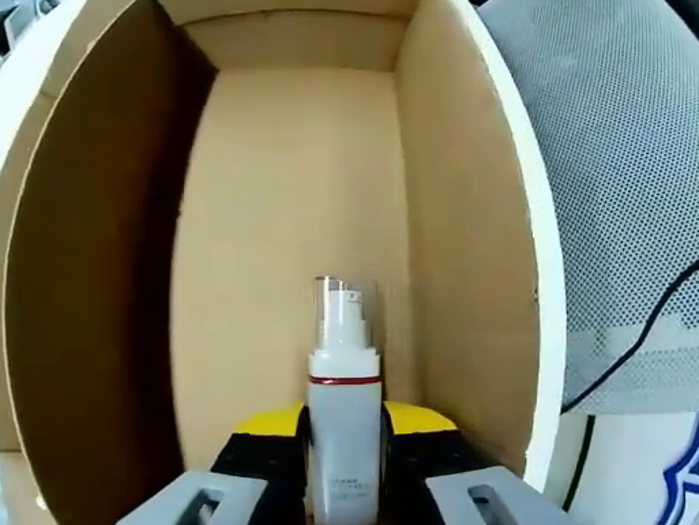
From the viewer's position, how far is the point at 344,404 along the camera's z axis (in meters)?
0.096

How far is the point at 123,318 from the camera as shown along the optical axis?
0.339 feet

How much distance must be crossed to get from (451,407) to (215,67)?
240 mm

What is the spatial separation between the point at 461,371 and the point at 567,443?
17.6cm

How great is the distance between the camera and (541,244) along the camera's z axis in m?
0.168

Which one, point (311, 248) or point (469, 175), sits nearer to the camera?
point (469, 175)

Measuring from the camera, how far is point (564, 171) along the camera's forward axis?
181mm

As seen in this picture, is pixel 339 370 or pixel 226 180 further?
pixel 226 180

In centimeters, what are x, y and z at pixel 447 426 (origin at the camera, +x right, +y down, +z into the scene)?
(3.4, 5.5, 8.2)

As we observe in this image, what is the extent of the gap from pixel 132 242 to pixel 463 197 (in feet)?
0.488

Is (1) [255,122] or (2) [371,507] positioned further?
(1) [255,122]

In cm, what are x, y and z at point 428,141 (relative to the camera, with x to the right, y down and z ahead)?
(3.6, -5.6, 12.1)

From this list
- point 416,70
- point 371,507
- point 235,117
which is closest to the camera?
point 371,507

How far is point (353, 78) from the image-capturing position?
0.554ft

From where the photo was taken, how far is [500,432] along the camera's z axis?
6.3 cm

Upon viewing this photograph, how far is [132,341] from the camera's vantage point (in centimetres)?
10.8

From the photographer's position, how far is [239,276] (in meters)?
0.137

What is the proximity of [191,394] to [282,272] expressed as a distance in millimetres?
82

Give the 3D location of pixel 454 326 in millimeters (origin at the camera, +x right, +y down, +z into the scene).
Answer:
(38, 23, 98)

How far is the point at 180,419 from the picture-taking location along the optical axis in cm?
11.8

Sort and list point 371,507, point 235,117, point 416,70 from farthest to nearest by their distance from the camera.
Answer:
point 235,117 → point 416,70 → point 371,507

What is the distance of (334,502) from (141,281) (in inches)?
5.36
